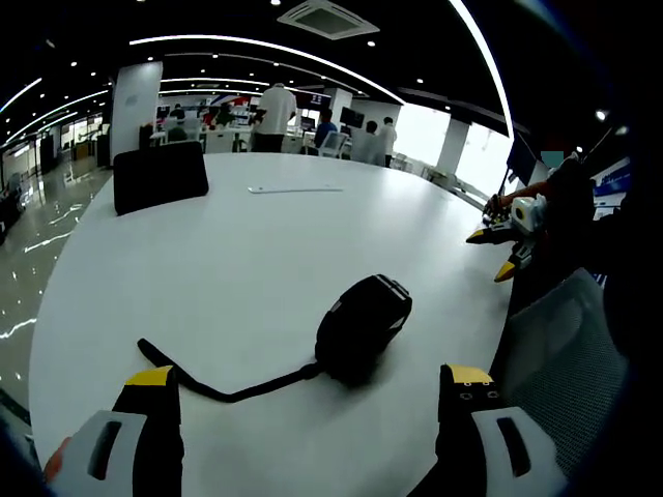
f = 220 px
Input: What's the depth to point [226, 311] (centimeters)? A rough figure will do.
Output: about 22 centimeters
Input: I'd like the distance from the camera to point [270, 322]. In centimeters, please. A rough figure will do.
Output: about 22 centimeters
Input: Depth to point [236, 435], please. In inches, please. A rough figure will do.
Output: about 5 inches
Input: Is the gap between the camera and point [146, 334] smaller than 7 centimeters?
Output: nope
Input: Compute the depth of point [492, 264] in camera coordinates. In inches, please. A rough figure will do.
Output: about 18 inches
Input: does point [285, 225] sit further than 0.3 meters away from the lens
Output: yep
